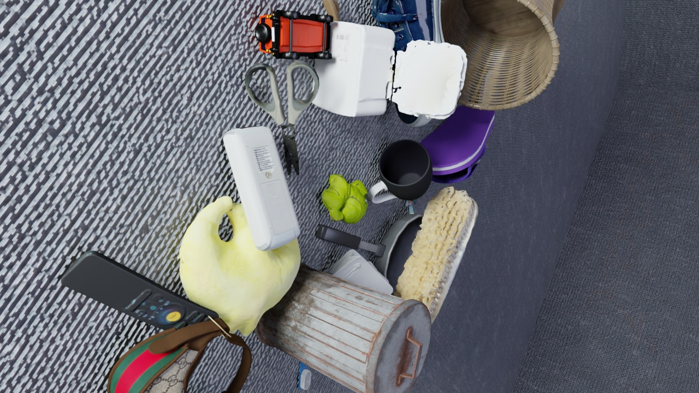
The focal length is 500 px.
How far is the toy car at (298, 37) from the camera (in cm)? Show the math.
Edges: (254, 33), (331, 36)
True size ≈ 8.5 cm
Apparent size = √((331 − 254)² + (36 − 33)²) = 77 px
Depth = focal length × true size ÷ apparent size = 500 × 8.5 ÷ 77 = 55.2 cm
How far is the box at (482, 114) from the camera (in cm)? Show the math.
Edges: (479, 67), (481, 158)
True size ≈ 20.4 cm
Apparent size = √((481 − 479)² + (158 − 67)²) = 91 px
Depth = focal length × true size ÷ apparent size = 500 × 20.4 ÷ 91 = 112.1 cm
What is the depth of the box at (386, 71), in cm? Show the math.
Edges: (314, 64), (462, 87)
True size ≈ 17.7 cm
Apparent size = √((462 − 314)² + (87 − 64)²) = 150 px
Depth = focal length × true size ÷ apparent size = 500 × 17.7 ÷ 150 = 59.0 cm
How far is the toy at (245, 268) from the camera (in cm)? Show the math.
Edges: (189, 225), (282, 298)
True size ≈ 13.3 cm
Apparent size = √((282 − 189)² + (298 − 225)²) = 118 px
Depth = focal length × true size ÷ apparent size = 500 × 13.3 ÷ 118 = 56.4 cm
